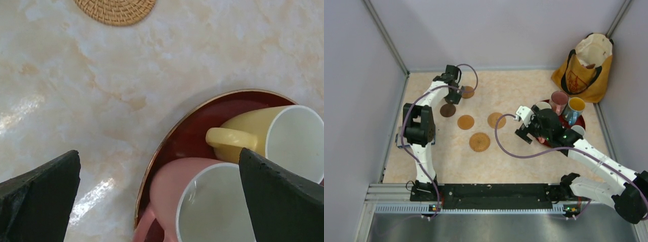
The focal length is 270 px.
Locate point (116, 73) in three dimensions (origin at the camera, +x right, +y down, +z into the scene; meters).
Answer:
(-0.048, -0.051, 0.285)

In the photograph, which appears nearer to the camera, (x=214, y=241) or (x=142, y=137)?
(x=214, y=241)

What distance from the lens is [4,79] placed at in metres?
0.247

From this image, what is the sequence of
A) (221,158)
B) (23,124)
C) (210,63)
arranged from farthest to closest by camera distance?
(210,63) → (221,158) → (23,124)

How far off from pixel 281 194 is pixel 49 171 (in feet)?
0.299

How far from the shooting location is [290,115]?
0.248 m

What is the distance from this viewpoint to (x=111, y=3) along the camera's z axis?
0.280m

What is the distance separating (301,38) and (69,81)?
1.076 feet

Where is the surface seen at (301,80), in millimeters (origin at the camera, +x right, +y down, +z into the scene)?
(202, -59, 380)

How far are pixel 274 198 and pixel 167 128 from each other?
0.678 feet

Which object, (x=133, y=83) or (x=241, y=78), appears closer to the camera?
(x=133, y=83)

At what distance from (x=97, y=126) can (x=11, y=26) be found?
124 mm

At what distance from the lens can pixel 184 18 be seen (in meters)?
0.315

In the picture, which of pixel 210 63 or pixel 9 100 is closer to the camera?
pixel 9 100

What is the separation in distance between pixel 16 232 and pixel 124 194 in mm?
205

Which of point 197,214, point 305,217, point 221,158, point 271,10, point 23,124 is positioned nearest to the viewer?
point 305,217

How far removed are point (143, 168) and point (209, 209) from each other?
8.2cm

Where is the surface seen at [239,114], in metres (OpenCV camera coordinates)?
(0.087, -0.007, 0.298)

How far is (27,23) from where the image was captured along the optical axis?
255 mm

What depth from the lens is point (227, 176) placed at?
0.775ft

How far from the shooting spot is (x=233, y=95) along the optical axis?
1.016 ft

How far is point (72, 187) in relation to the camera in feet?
0.444

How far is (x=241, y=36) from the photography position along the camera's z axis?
344 mm
